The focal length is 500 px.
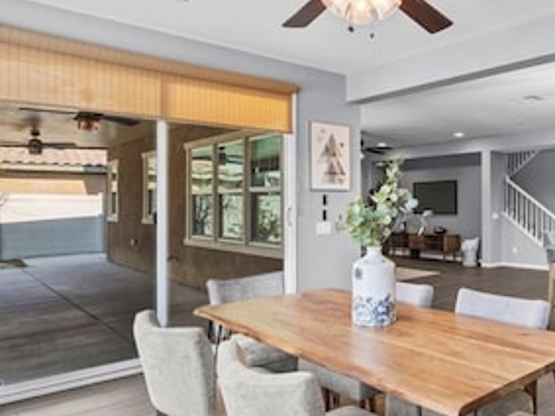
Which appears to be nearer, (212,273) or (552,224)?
(212,273)

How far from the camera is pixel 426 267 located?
9.61m

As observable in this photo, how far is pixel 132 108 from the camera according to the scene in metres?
4.05

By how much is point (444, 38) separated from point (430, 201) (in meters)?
8.25

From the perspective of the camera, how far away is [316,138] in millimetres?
4925

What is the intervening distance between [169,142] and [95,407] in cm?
192

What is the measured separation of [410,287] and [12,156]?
296cm

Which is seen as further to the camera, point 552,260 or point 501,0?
point 552,260

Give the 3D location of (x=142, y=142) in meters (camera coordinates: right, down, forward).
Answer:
(-1.01, -0.54, 4.48)

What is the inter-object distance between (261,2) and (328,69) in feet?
5.36

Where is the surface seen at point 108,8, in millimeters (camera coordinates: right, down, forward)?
(-1076, -1364, 3842)

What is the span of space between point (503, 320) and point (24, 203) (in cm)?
358

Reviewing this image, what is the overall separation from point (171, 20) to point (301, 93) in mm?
1342

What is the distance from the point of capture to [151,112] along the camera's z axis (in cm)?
413

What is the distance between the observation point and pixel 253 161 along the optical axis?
5.19 meters

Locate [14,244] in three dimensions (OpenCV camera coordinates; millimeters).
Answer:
(-1867, 266, 4463)

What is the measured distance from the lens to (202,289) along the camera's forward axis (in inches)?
191

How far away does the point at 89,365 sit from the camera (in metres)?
4.19

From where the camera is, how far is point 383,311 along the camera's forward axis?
2.14 meters

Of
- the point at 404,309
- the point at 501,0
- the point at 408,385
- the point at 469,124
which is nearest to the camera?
the point at 408,385

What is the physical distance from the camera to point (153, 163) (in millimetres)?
4373

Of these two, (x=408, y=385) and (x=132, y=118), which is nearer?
(x=408, y=385)

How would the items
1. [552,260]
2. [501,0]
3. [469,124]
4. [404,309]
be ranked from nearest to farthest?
[404,309] < [501,0] < [552,260] < [469,124]
